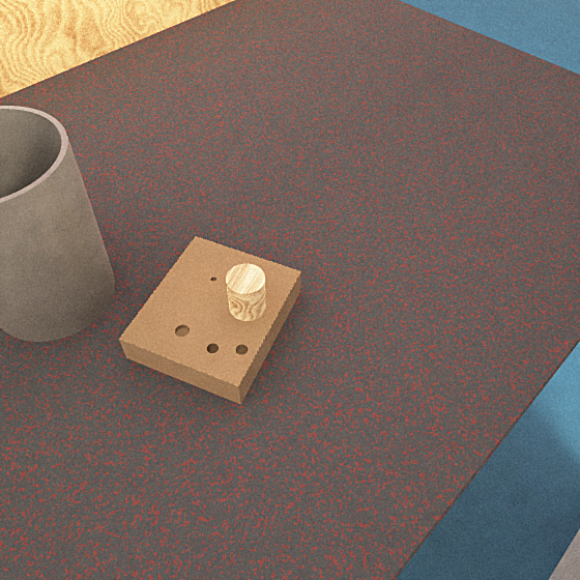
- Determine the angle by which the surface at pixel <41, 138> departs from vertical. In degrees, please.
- about 1 deg
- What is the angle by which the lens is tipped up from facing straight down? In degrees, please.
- about 38 deg
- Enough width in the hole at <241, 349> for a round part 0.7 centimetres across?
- yes
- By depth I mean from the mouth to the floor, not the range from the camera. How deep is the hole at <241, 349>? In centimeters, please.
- about 0.7 centimetres
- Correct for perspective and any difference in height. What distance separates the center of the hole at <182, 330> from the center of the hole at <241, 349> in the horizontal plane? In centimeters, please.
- about 5.6 centimetres
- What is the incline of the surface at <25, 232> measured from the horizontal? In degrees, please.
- about 89 deg
